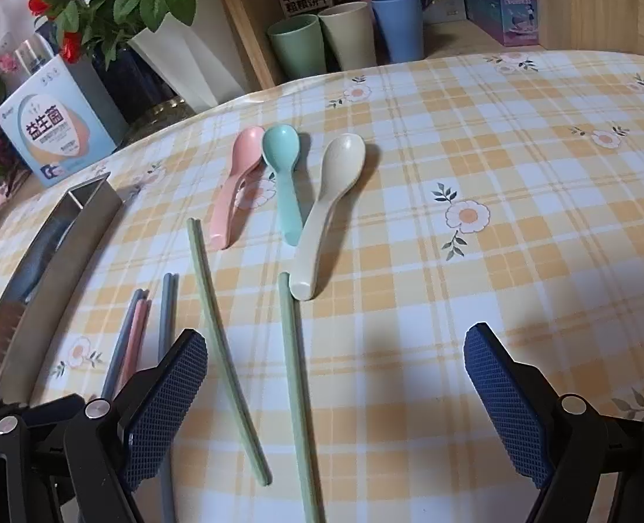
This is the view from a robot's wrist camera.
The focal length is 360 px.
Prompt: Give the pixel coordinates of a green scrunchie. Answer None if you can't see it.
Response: None

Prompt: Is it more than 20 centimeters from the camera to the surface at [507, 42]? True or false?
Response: true

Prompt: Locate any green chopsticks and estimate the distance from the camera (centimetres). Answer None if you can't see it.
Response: [298, 407], 17.3 centimeters

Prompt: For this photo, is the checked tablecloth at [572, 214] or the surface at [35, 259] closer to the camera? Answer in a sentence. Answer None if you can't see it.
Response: That would be the checked tablecloth at [572, 214].

